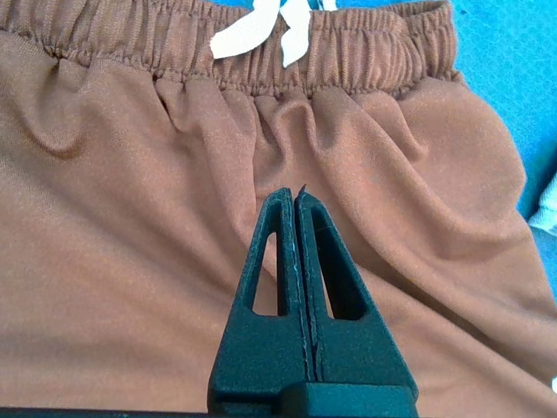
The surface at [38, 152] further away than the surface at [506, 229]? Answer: nope
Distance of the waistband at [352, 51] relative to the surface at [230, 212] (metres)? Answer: approximately 0.092 metres
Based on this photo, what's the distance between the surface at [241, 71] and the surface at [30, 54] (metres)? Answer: approximately 0.085 metres
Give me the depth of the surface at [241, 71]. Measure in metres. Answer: approximately 0.169 metres
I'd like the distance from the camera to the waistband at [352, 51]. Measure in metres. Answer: approximately 0.174 metres
